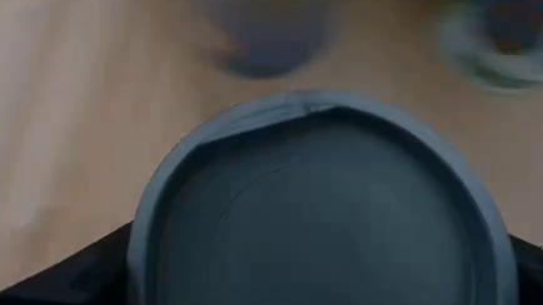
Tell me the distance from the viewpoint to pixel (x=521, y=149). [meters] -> Maybe 0.176 m.
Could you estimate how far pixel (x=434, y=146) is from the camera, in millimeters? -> Its depth is about 69 mm.
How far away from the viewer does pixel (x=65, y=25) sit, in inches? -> Close to 8.9 in.
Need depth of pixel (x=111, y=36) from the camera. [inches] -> About 8.9 in from the camera.
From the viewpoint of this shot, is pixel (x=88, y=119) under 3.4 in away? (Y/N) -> N
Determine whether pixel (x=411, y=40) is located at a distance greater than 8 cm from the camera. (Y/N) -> Y
